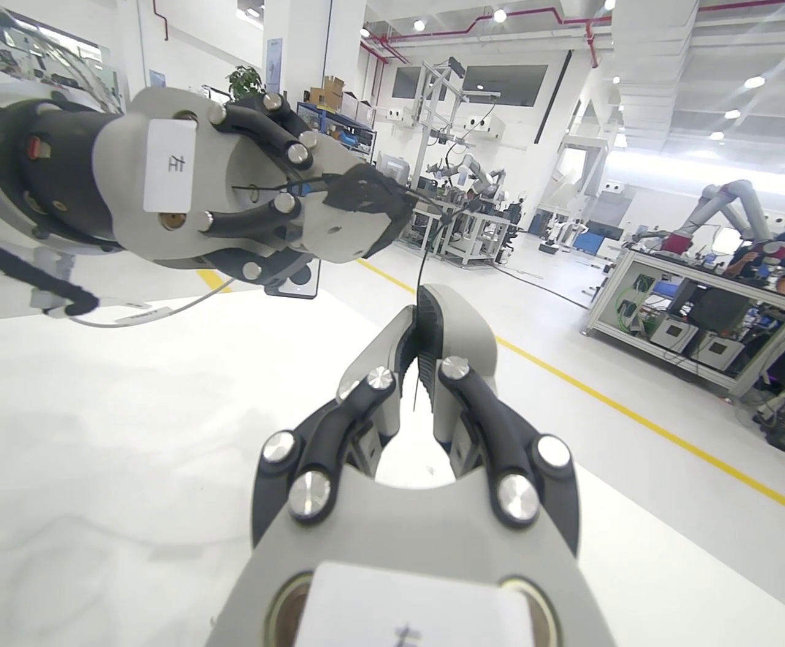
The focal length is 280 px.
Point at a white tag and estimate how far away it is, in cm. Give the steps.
Position in the image: (170, 138)
Opposite edges: (166, 212), (173, 119)
Apparent size = √((173 - 166)² + (212 - 119)²) = 93 px
Actual size ≈ 4.0 cm
Depth = focal length × actual size / apparent size = 280 × 4.0 / 93 = 12.0 cm
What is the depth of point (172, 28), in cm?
451.2
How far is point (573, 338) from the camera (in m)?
2.637
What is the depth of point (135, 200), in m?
0.118
